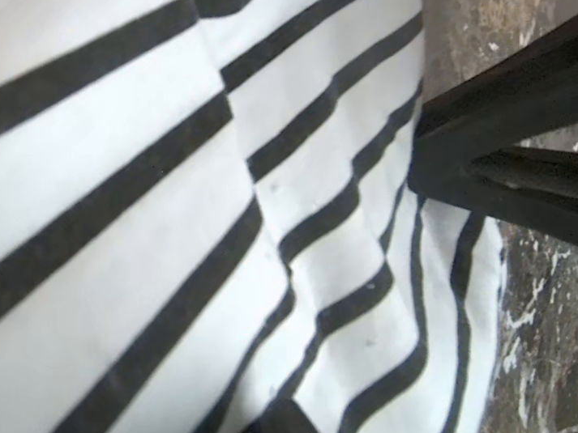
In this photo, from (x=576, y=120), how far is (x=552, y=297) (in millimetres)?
182

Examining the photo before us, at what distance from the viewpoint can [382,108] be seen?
0.164 metres

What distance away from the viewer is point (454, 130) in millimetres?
177

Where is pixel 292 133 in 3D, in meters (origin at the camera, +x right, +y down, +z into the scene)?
(0.000, -0.019, 0.132)

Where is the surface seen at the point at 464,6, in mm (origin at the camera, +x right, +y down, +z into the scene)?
(72, -87, 257)

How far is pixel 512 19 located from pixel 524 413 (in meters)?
0.170

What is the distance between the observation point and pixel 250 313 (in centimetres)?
10.4

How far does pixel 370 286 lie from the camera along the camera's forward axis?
0.494 ft

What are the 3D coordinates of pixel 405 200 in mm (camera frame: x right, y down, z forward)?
(32, -6, 182)

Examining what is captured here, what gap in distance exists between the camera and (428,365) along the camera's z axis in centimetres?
16.9

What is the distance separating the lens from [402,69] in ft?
0.570

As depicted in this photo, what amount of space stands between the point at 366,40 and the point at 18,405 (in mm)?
126

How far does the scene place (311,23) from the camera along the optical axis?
0.456 feet

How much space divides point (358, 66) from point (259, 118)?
0.044m

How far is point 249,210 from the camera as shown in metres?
0.104

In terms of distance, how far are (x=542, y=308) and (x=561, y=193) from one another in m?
0.149

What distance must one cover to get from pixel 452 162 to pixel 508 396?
140 millimetres

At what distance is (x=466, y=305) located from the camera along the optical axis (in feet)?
0.657
